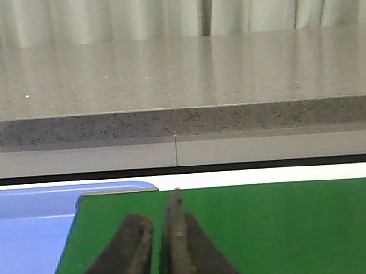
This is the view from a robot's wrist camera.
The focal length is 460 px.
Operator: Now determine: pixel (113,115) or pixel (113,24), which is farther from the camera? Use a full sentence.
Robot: Looking at pixel (113,115) and pixel (113,24), the one further back is pixel (113,24).
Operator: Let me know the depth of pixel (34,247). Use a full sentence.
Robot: The image puts pixel (34,247) at a depth of 18.6in.
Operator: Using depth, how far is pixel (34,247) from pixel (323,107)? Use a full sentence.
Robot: The actual distance between pixel (34,247) and pixel (323,107) is close to 15.4in.
